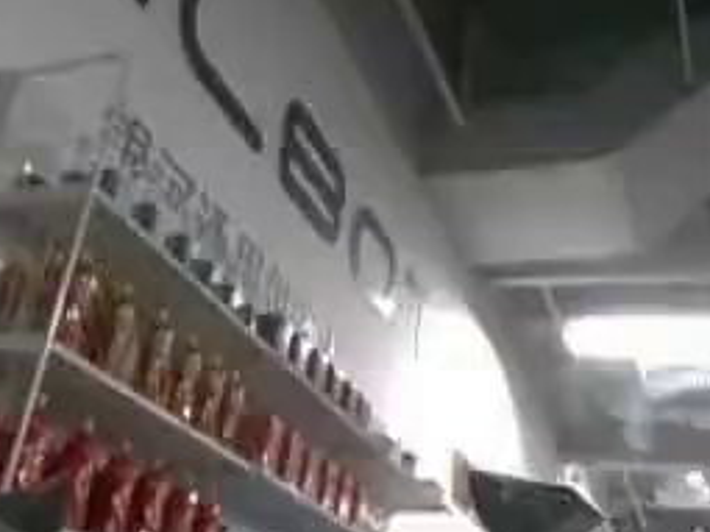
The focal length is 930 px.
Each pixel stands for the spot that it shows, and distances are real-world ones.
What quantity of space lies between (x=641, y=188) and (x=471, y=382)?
163.3 cm

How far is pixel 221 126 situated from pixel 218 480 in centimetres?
117.5

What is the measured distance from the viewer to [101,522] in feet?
6.41

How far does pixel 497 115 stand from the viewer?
502.2cm

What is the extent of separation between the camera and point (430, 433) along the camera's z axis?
5.06 meters

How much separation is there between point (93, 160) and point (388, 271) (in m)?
2.74

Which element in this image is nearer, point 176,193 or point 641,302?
point 176,193

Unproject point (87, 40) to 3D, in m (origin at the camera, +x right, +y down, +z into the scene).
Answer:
(-0.706, -0.592, 2.360)

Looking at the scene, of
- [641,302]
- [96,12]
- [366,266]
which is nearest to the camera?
[96,12]

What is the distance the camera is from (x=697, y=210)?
6.01 meters

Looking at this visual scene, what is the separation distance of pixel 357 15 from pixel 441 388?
7.005ft

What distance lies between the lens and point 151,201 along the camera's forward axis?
194.6cm

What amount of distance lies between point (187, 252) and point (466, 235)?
3560mm

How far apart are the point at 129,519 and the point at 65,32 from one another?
1.21 metres

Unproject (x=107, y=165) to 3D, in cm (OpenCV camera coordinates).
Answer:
(-50.7, -20.4, 183.3)

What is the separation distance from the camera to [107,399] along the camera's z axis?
1863 mm

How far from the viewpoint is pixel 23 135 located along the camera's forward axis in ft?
6.48

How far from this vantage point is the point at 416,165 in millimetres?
4961

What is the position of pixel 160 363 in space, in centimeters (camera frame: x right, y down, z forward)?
(-45.9, 22.7, 211.4)

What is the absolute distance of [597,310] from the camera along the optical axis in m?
6.76

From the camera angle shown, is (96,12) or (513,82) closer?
(96,12)

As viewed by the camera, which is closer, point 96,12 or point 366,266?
point 96,12

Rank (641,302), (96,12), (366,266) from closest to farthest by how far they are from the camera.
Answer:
(96,12) → (366,266) → (641,302)
